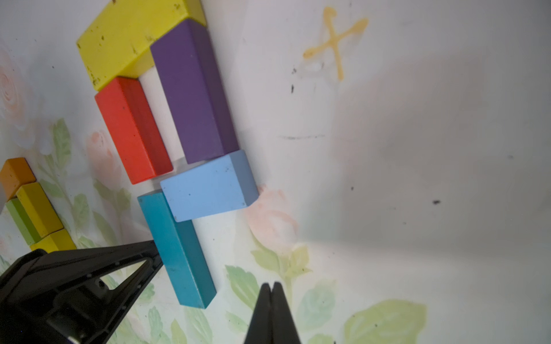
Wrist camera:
The light blue block located at <206, 190> appears at a camera distance of 11 centimetres.
Relative to the camera, the red block located at <128, 127> sits at a depth of 12 centimetres.
By my estimate, the yellow block located at <128, 38> is 11 centimetres from the camera.
The z-distance from the camera to the spot at <238, 155> is 11 centimetres.
As the crow flies, the yellow block located at <128, 38> to the spot at <227, 288> is 16 centimetres.
Checking the spot at <109, 97> against the spot at <144, 312>, the farther from the camera turns out to be the spot at <144, 312>.
Checking the spot at <227, 288> against the spot at <139, 150>, the one with less depth is the spot at <139, 150>.
